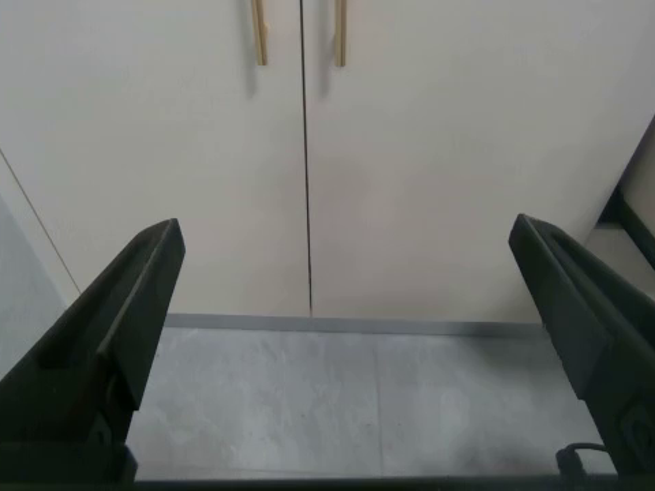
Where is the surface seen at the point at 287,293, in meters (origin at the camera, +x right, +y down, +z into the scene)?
(-0.055, 0.066, 0.613)

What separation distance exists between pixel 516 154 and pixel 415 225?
13.3 cm

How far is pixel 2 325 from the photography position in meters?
0.543

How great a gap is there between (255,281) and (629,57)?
1.542ft

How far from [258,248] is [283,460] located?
32.8cm

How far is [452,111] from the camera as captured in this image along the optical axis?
1.457 feet

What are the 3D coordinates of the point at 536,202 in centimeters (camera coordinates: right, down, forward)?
(23.8, -4.9, 51.3)

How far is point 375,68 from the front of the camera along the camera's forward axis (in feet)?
1.372

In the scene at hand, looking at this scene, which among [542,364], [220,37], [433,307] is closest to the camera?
[220,37]

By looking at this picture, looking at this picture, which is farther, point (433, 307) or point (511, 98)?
point (433, 307)

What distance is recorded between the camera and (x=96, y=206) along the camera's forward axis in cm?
52.8

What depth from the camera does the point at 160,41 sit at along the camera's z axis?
1.334ft

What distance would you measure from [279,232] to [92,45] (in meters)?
0.270

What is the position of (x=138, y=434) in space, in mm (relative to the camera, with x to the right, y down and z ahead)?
(-293, 293, 678)

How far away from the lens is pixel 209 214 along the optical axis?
0.531 meters

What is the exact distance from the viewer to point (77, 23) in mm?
399

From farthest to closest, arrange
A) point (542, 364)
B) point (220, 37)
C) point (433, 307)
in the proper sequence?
point (542, 364) → point (433, 307) → point (220, 37)

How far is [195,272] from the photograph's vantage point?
1.943 feet

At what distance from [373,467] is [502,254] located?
0.361 meters

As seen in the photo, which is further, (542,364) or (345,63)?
(542,364)

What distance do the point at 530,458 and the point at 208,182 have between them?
0.610 m

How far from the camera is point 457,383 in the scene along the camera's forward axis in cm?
74.5

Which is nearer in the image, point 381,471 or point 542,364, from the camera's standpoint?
point 381,471
